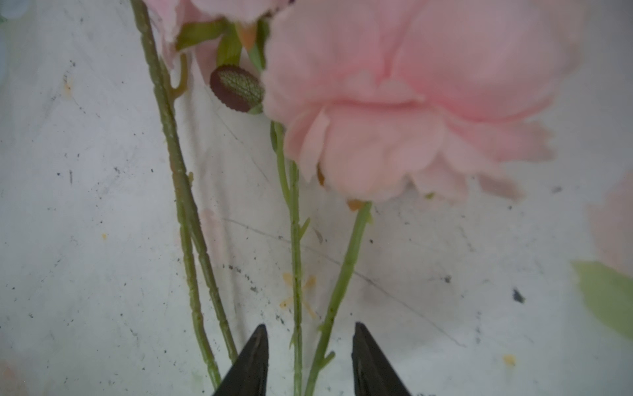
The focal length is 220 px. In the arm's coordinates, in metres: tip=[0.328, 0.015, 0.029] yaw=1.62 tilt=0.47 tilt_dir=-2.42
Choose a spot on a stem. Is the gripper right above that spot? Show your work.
Stem: pixel (346, 274)
Spot straight below the gripper: (324, 307)
Offset right in the image ≈ 0.011 m
Offset up in the image ≈ 0.017 m
Image right, in the arm's axes = (cos(yaw), sin(yaw)) = (cos(1.62), sin(1.62)) = (-0.049, 0.999)
Image up, in the arm's axes = (-sin(yaw), cos(yaw)) = (-0.999, -0.049)
Move = offset right × image right + offset up × image up = 0.011 × (-0.049, 0.999) + 0.017 × (-0.999, -0.049) = (-0.018, 0.010) m
New position = tip + move = (0.328, 0.015) + (-0.018, 0.010) = (0.310, 0.025) m
Length of the move = √((-0.018)² + 0.010²) = 0.021 m
Lined up (within 0.02 m)? 0.021 ≥ 0.02, so no
